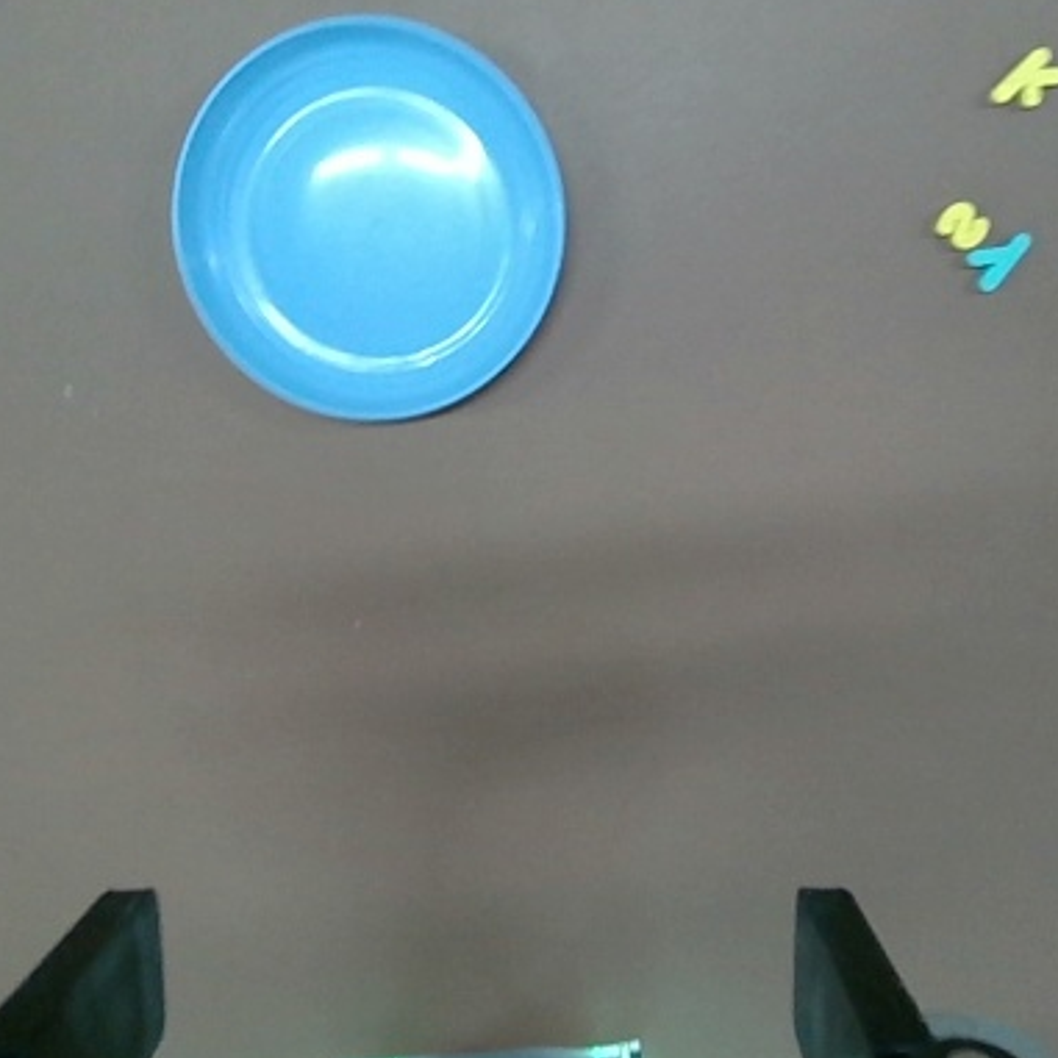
(1) Width of the blue plate please. Report lengths in mm. No need to be exact.
Solution: 198 mm
